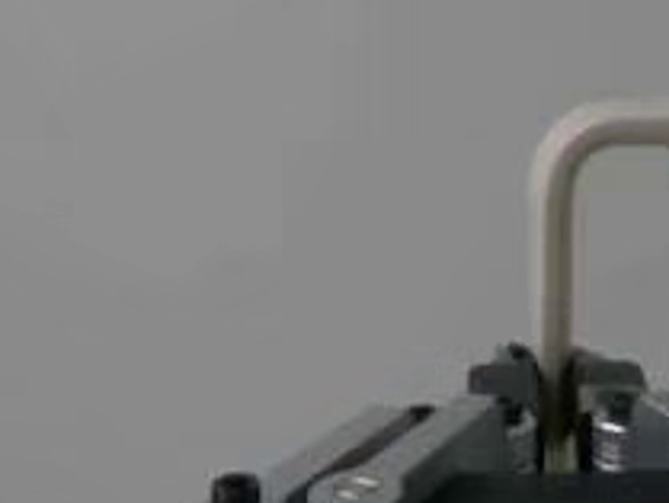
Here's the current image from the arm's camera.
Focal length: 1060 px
1. Which has the lower depth value, the spot at (542, 49) or the spot at (196, 450)?
Looks like the spot at (542, 49).
2. How far from the spot at (424, 344) is the spot at (196, 450)? Measure in centimeters.
Roughly 15.0 centimeters.
3. What distance separates the spot at (542, 49) from the spot at (481, 8)? Measure in centimeters.
It comes to 3.9 centimeters.
4. Work out how far the spot at (296, 107) is from the spot at (539, 94). Measure in centimeters.
Approximately 13.2 centimeters.
5. Determine whether the spot at (424, 344) is positioned at a distance of less than 100 centimeters from the camera. Write 1 for yes and 0 for no.
1
6. What distance separates the spot at (296, 107) from the camera? Measure in centimeters.
I'd say 57.6 centimeters.
